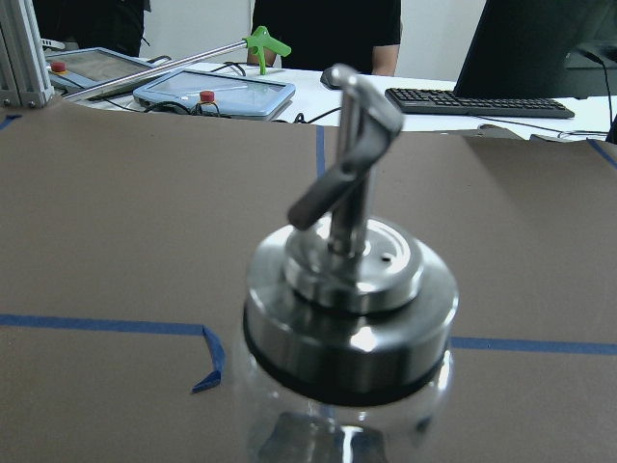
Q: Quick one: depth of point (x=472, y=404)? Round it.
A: roughly 0.27m
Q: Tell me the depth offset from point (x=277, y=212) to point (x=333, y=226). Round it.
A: roughly -0.34m
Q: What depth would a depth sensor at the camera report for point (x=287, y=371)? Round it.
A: roughly 0.10m
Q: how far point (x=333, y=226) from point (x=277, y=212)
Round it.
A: roughly 0.34m
